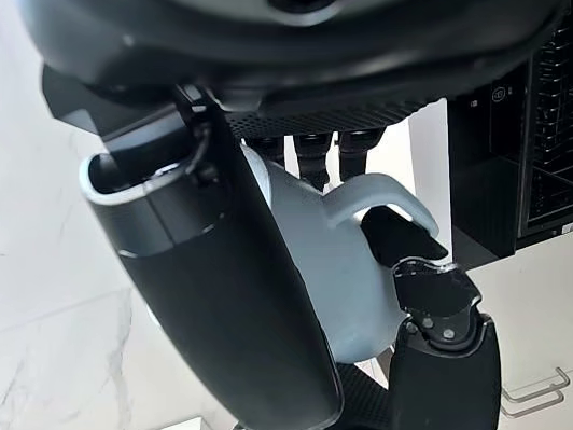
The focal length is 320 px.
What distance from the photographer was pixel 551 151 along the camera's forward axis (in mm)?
434

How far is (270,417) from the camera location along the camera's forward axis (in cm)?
9.2

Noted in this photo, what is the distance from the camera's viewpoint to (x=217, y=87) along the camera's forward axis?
0.061 m

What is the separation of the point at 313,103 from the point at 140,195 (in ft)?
0.130

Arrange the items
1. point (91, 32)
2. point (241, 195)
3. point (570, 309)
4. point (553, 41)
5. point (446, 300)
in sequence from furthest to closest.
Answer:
1. point (570, 309)
2. point (553, 41)
3. point (446, 300)
4. point (241, 195)
5. point (91, 32)

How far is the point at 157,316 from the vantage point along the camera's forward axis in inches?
3.04

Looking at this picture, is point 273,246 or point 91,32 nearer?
point 91,32

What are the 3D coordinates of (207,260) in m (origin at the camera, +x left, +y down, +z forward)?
(0.018, 0.010, 0.071)

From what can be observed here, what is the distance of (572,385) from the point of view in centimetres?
72.4

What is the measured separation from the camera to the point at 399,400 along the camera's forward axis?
0.494 ft

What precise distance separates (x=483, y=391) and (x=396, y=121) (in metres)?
0.122

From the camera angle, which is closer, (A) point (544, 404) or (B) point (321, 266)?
(B) point (321, 266)

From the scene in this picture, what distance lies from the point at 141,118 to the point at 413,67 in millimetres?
51

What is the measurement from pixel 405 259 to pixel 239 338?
0.387 feet

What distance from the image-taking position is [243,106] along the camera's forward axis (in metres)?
0.067

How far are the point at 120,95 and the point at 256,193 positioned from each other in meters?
0.035

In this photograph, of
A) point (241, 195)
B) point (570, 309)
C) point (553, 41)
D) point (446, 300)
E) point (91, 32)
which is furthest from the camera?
point (570, 309)

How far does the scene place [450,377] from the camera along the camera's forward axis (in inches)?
5.66

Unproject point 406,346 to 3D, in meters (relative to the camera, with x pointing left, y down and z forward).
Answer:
(-0.052, 0.058, 0.147)

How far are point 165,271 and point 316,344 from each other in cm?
4.9

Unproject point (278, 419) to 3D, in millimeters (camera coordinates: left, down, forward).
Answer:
(2, 58, 92)

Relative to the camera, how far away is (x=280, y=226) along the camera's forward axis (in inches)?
5.59

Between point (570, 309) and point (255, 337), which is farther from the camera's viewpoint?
point (570, 309)
